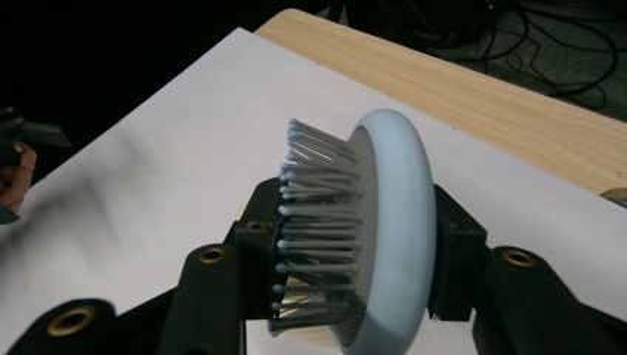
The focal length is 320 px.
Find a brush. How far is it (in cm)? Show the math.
Location: (354, 247)
Edge pixels: (281, 225), (433, 235)
Size in the image = sqrt((433 - 281)**2 + (235 - 225)**2) = 152 px
Physical size ~ 3.6 cm
Distance from the camera = focal length * physical size / size in the image = 320 * 3.6 / 152 = 7.6 cm
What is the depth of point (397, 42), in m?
1.434
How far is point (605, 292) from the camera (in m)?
0.211
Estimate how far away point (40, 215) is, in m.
0.429
